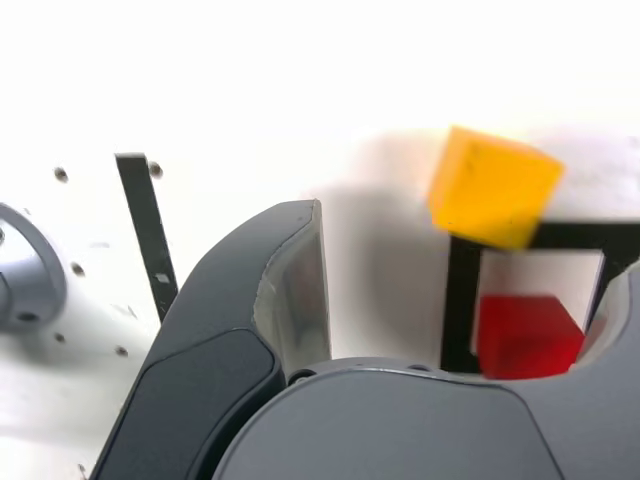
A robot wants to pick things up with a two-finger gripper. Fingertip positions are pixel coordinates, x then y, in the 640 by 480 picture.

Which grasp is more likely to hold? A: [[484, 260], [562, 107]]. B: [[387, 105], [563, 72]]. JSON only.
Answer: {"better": "A", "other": "slips"}

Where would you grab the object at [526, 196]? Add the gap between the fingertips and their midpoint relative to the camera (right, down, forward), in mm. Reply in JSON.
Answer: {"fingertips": [[422, 229], [546, 121]], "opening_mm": 75, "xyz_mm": [80, -30, 190]}

